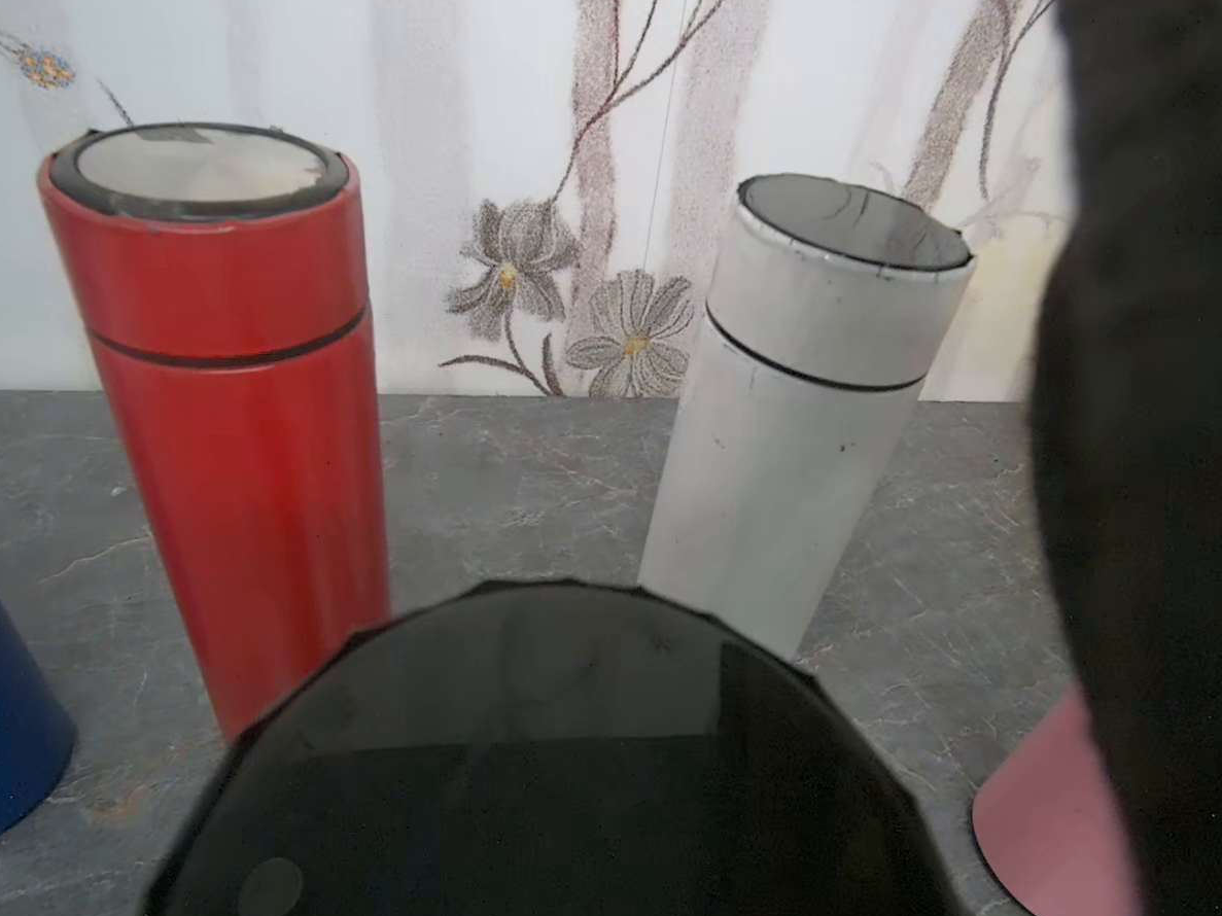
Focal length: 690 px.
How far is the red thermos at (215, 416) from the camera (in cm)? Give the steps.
Physical size ≈ 6.0 cm
Endpoints: (124, 446), (375, 364)
Size in the image = √((375 - 124)² + (446 - 364)²) = 264 px
Distance = focal length × physical size / size in the image = 690 × 6.0 / 264 = 15.7 cm
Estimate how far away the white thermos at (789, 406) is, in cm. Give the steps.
Physical size ≈ 5.8 cm
Endpoints: (691, 367), (894, 449)
Size in the image = √((894 - 691)² + (449 - 367)²) = 219 px
Distance = focal length × physical size / size in the image = 690 × 5.8 / 219 = 18.3 cm
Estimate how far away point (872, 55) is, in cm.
44.3
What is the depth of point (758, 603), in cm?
21.9
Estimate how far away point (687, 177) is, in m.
0.465
